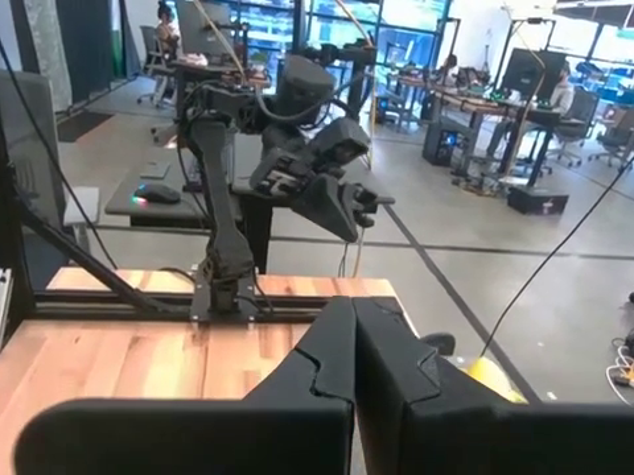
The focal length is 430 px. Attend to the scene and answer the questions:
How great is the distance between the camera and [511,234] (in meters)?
3.828

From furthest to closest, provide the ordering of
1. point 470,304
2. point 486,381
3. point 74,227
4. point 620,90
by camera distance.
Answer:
point 620,90
point 470,304
point 74,227
point 486,381

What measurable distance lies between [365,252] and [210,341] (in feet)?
7.926

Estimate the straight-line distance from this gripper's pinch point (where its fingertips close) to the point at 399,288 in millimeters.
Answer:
2715

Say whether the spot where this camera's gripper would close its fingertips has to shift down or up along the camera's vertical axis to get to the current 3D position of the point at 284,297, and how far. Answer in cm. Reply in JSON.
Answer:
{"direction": "down", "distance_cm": 11.2}

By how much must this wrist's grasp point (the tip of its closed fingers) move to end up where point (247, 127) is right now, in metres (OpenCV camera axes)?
(-0.107, -0.174, 0.492)

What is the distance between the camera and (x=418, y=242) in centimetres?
343.5

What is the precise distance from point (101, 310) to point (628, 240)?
15.199ft

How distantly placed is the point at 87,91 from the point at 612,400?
6.333 metres

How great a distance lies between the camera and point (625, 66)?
5300 mm

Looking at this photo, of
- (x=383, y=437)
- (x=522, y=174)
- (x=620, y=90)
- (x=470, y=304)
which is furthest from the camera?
(x=620, y=90)

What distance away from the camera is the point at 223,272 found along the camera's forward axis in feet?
2.620

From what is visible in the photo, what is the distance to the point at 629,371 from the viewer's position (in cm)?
225.4

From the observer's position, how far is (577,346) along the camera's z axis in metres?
2.442

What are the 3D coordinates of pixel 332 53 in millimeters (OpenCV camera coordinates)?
(47, -567, 1319)

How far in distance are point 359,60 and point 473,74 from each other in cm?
442.2

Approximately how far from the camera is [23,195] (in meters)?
0.699

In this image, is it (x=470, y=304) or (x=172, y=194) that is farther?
(x=470, y=304)

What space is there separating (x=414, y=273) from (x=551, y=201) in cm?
228.6

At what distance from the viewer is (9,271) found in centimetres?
73.0

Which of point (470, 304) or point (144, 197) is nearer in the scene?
point (144, 197)

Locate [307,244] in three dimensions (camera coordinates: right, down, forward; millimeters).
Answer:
(-72, 54, 3159)

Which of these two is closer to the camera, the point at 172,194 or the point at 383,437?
the point at 383,437

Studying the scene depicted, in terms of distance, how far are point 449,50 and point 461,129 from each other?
100.3cm

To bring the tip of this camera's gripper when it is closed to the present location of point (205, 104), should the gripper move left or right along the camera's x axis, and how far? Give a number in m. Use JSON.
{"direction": "left", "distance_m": 0.201}

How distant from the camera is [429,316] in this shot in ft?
8.282

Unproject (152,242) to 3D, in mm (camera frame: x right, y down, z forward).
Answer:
(-1113, 32, 2896)
